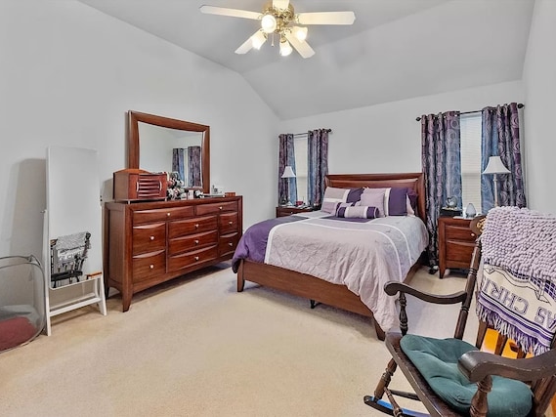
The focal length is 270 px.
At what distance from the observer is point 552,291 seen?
0.98m

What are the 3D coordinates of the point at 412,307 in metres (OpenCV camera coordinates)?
(1.30, 0.95, 2.55)

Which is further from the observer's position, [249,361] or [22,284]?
[22,284]

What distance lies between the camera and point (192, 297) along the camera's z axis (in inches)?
116

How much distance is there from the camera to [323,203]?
419 cm

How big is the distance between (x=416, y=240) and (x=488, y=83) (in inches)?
90.2

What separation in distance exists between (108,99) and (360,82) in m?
3.27

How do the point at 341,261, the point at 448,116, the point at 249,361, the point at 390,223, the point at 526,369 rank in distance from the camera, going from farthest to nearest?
the point at 448,116 > the point at 390,223 > the point at 341,261 > the point at 249,361 > the point at 526,369

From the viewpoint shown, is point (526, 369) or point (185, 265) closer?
point (526, 369)

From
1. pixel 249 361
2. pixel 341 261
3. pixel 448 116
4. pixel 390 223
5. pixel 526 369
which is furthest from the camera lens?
pixel 448 116

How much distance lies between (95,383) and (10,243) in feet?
5.23

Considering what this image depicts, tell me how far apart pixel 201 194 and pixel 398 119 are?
123 inches

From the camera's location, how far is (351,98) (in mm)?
4324

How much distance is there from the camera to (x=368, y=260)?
2.09 metres

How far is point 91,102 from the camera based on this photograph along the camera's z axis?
2.91m

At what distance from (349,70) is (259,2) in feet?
5.32

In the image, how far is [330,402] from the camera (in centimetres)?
148

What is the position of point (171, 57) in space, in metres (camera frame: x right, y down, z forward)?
(-1.35, -1.94, 3.55)

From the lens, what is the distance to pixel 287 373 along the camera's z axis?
5.68 ft

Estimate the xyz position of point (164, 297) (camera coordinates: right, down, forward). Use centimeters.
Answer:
(-120, 95, 298)

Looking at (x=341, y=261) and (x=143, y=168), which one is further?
(x=143, y=168)

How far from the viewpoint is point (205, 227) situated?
11.2ft

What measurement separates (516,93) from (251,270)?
3.83 metres
